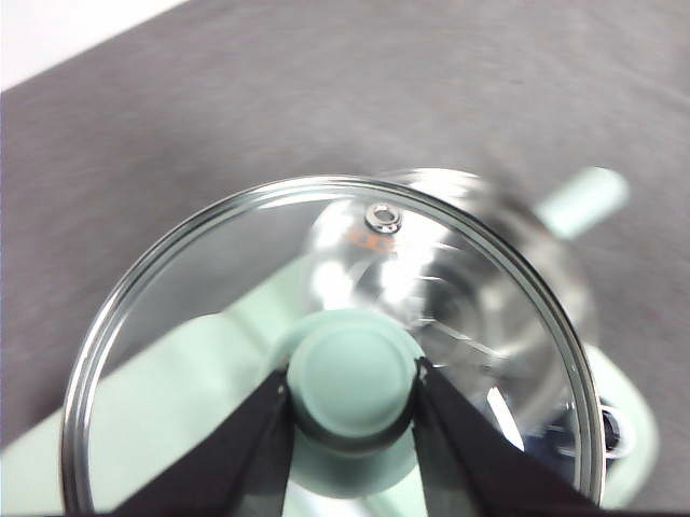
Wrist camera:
5 centimetres: is the knob @ (x=355, y=377) farther than that from the camera?
a. No
b. Yes
b
For this photo, is the spot at (x=342, y=243) or the spot at (x=349, y=318) closer to the camera?
a. the spot at (x=349, y=318)
b. the spot at (x=342, y=243)
a
I want to know how far the spot at (x=381, y=134) is from the camera.
a. 31.1 centimetres
b. 47.2 centimetres
b
depth check: the spot at (x=479, y=169) beyond the spot at (x=414, y=210)?
a. No
b. Yes
b
At what distance from the camera does the spot at (x=441, y=204) appear?
a. 46.2 centimetres
b. 28.7 centimetres
c. 17.9 centimetres
c
camera to the spot at (x=123, y=155) distance pls
a. 43.9 centimetres
b. 20.0 centimetres
c. 29.6 centimetres
d. 64.9 centimetres
a
How far off is the knob @ (x=355, y=377) from the spot at (x=414, y=210)?
a. 8.7 centimetres
b. 12.3 centimetres
a
Length of the straight line joining the spot at (x=342, y=243) and the spot at (x=441, y=204)?
a. 1.1 centimetres
b. 2.1 centimetres
c. 3.9 centimetres
d. 7.4 centimetres
c
